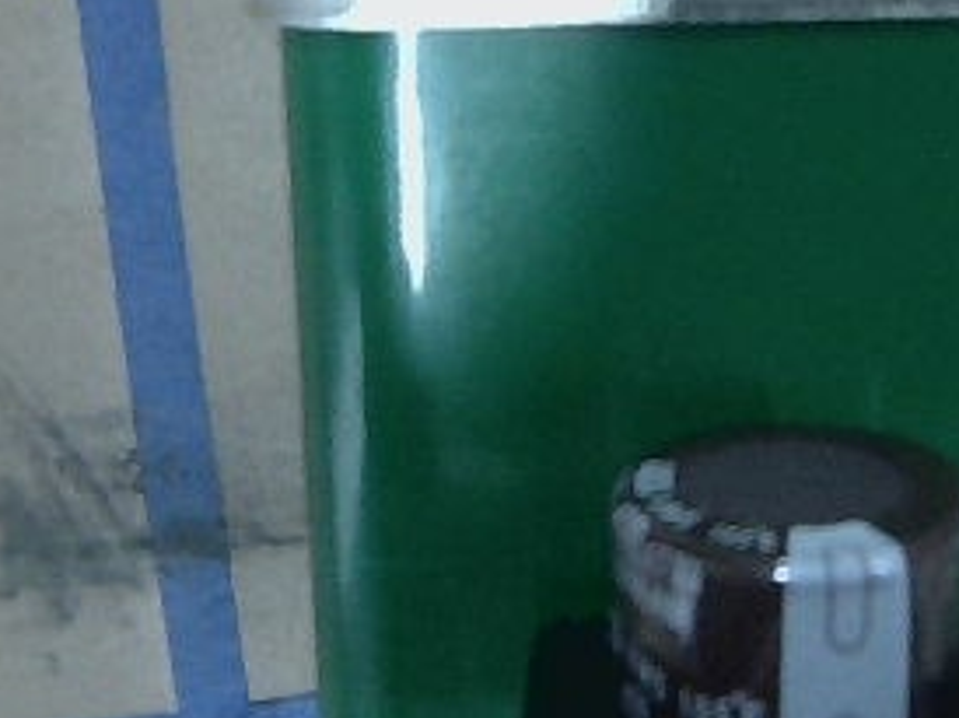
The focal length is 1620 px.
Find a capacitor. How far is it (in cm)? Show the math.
Location: (792, 565)
Edges: (621, 698), (946, 698)
Size in the image = 946 − 621 = 325 px
Physical size ≈ 2.7 cm
Depth = focal length × physical size ÷ size in the image = 1620 × 2.7 ÷ 325 = 13.5 cm
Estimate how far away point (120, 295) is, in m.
0.220
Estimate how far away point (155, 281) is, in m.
0.220
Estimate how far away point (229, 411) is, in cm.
22.3
